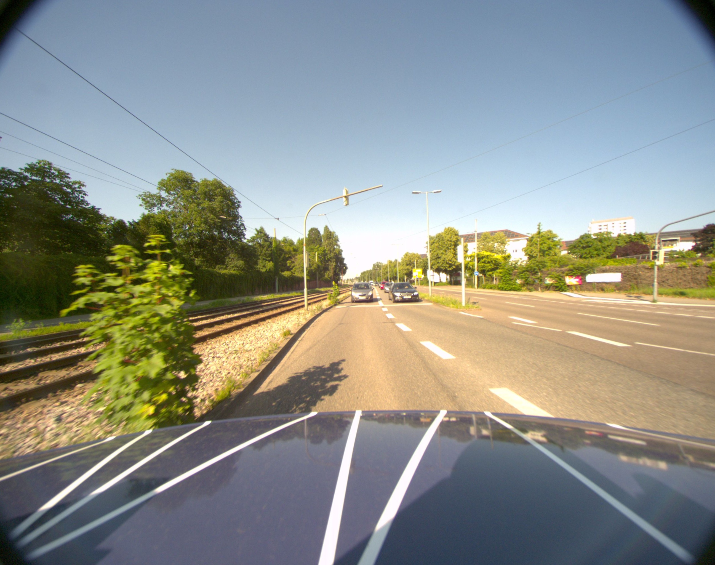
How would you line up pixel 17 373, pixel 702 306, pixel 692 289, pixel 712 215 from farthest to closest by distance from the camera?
pixel 692 289
pixel 702 306
pixel 712 215
pixel 17 373

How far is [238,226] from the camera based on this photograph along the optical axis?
31.1 metres

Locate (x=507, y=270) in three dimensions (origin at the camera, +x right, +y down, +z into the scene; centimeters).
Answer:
(1813, -175, 3052)

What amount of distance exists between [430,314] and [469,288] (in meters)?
34.2

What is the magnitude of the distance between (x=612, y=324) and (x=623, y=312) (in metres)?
4.41

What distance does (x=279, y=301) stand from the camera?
80.4 ft

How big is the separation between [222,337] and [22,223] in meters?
16.8

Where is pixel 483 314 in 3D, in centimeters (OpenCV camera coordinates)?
(579, 135, 1163)

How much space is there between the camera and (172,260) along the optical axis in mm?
19147

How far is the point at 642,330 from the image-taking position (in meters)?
7.59

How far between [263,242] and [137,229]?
59.8 meters

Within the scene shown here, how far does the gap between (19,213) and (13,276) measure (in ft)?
25.3

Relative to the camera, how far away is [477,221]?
39.1 m

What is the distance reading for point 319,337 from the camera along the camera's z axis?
306 inches

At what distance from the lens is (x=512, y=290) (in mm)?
30300

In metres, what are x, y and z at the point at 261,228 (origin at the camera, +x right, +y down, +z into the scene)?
(-29.98, -17.27, 77.07)

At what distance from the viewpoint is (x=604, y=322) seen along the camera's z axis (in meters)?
8.93

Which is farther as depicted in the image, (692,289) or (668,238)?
(668,238)

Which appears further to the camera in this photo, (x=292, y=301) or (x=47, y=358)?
(x=292, y=301)

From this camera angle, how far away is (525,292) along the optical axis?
92.9 ft

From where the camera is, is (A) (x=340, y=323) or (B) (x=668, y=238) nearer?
(A) (x=340, y=323)

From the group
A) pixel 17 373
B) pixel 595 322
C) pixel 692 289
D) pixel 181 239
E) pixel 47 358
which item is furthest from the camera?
pixel 181 239

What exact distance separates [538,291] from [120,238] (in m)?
36.8
